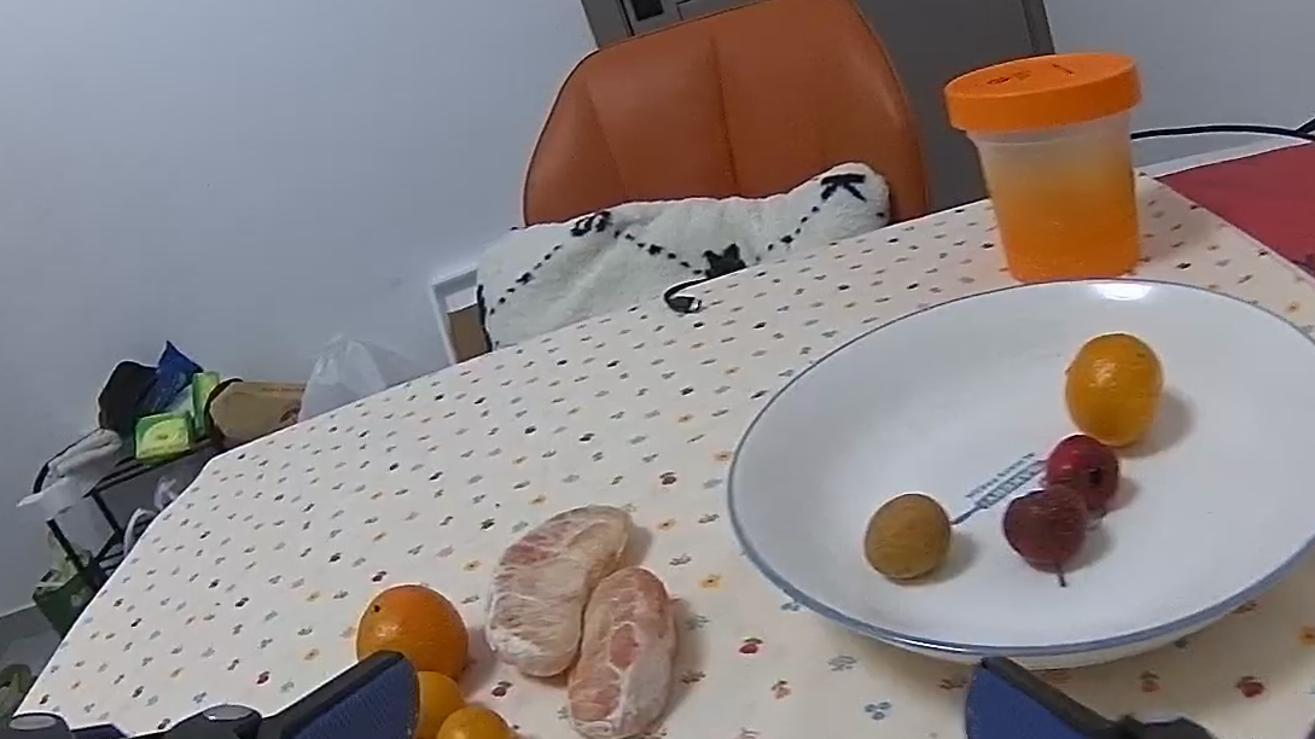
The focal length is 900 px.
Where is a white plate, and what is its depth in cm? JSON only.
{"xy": [905, 385], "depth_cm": 35.1}
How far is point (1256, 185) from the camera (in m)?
0.474
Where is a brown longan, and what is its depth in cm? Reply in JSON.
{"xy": [907, 536], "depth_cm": 26.9}
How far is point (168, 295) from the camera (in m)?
1.821
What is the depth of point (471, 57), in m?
1.646
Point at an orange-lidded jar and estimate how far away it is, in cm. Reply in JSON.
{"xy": [1055, 180], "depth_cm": 40.7}
